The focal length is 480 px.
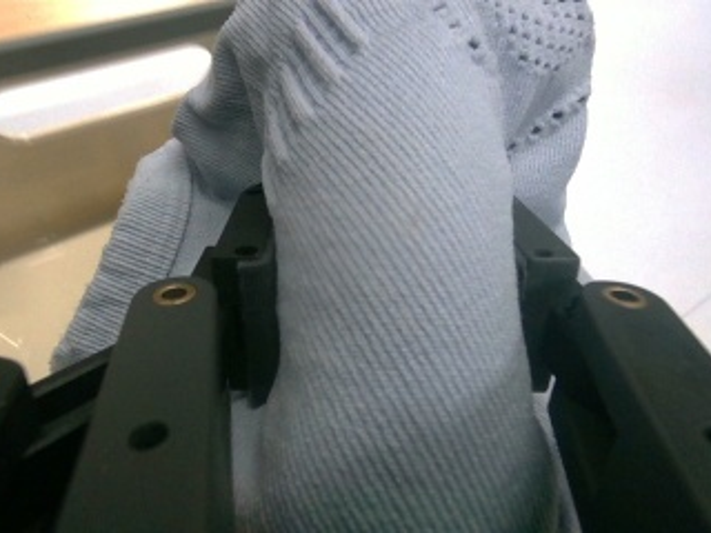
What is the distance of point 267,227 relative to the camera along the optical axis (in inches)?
3.62

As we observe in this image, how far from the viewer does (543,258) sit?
0.280 feet

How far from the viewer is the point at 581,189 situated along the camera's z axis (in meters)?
0.298

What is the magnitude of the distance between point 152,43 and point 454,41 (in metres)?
0.132

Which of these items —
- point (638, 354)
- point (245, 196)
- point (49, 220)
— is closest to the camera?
point (638, 354)

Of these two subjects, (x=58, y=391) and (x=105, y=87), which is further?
(x=105, y=87)

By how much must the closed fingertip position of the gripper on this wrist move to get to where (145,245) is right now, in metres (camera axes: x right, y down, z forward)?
(-0.051, 0.000, 0.004)

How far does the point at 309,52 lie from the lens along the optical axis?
0.083 meters

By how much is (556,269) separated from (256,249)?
0.174 feet

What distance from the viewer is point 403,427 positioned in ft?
0.226

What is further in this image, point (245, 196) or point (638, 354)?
point (245, 196)

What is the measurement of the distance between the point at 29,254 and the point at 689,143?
41.5 cm

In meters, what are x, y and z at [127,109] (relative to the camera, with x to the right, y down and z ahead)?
(-0.091, -0.063, 0.190)

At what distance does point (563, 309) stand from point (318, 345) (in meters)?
0.045

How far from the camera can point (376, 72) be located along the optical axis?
0.080m

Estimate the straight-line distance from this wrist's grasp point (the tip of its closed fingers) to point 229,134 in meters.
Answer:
0.041

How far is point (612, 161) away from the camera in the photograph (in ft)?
1.042

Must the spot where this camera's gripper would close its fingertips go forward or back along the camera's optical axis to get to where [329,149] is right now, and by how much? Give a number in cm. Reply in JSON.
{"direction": "back", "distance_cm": 2.9}

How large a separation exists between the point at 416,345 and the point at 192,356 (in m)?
0.032

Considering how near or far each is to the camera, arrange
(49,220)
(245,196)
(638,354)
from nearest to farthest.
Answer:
(638,354) < (245,196) < (49,220)

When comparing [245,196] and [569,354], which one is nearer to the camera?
[569,354]

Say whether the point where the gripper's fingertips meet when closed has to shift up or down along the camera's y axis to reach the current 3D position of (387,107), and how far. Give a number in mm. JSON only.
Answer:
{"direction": "up", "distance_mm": 21}

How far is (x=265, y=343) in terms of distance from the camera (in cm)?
8.4

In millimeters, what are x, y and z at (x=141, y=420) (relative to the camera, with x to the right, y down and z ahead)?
(-24, 17, 54)

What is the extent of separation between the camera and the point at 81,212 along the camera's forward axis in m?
0.216

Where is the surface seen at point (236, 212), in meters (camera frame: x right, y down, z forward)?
(-0.024, -0.011, 0.097)

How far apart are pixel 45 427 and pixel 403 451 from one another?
51mm
